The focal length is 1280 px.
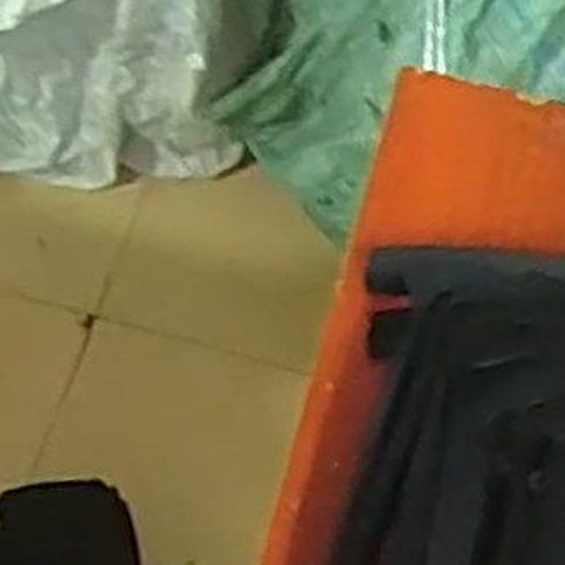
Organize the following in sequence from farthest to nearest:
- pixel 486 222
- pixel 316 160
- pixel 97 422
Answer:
pixel 97 422
pixel 316 160
pixel 486 222

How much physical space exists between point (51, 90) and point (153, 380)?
372 mm

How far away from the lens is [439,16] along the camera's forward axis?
127.1cm

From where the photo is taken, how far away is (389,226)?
58.0 centimetres

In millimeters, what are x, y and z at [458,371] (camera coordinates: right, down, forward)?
(74, 38, 539)

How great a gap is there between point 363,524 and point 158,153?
45.42 inches

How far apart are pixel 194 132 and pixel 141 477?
1.390ft

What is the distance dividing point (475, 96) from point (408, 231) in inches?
3.52

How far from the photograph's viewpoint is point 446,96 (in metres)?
0.618

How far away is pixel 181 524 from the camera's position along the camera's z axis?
1.545m

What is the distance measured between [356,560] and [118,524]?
0.907 meters

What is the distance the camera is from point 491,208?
592 mm

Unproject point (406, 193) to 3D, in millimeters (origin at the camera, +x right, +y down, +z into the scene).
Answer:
(57, -41, 587)

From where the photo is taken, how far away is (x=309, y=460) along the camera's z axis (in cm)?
54.9

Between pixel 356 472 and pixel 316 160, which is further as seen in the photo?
pixel 316 160

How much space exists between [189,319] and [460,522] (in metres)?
1.107

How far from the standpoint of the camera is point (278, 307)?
5.262 ft

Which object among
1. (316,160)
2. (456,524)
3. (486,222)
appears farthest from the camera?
(316,160)

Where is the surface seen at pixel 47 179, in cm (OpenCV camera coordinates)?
(-29.7, -13.2, 164.6)

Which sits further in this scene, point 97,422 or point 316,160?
point 97,422

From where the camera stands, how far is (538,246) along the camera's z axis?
58.2 cm

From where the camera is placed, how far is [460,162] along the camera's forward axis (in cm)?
59.9

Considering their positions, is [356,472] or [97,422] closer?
[356,472]
